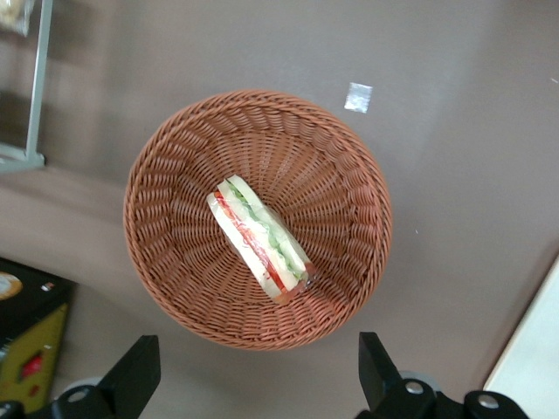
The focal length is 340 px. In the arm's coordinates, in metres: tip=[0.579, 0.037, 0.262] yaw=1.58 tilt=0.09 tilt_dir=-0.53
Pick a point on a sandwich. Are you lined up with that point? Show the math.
Sandwich: pixel (258, 238)
Where the gripper would land: (277, 222)
Error right in the image ~ -0.017 m
Error up in the image ~ -0.014 m
Image right, in the arm's axes = (cos(yaw), sin(yaw)) = (cos(1.58), sin(1.58)) = (-0.009, 1.000)
Image up, in the arm's axes = (-sin(yaw), cos(yaw)) = (-1.000, -0.009)
Move = error right * image right + error up * image up = -0.017 * (-0.009, 1.000) + (-0.014) * (-1.000, -0.009) = (0.014, -0.017) m
Target = tip + move = (0.579, 0.037) + (0.014, -0.017) = (0.593, 0.020) m
Length of the move = sqrt(0.014**2 + (-0.017)**2) = 0.022 m
Lined up (within 0.02 m)? 0.022 >= 0.02, so no
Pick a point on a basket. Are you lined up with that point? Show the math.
Basket: pixel (175, 175)
Where the gripper would land: (277, 222)
Error right in the image ~ -0.124 m
Error up in the image ~ 0.039 m
Image right, in the arm's axes = (cos(yaw), sin(yaw)) = (cos(1.58), sin(1.58)) = (-0.009, 1.000)
Image up, in the arm's axes = (-sin(yaw), cos(yaw)) = (-1.000, -0.009)
Move = error right * image right + error up * image up = -0.124 * (-0.009, 1.000) + 0.039 * (-1.000, -0.009) = (-0.038, -0.124) m
Target = tip + move = (0.579, 0.037) + (-0.038, -0.124) = (0.541, -0.087) m
Length of the move = sqrt((-0.038)**2 + (-0.124)**2) = 0.130 m
Lined up (within 0.02 m)? 0.130 >= 0.02, so no
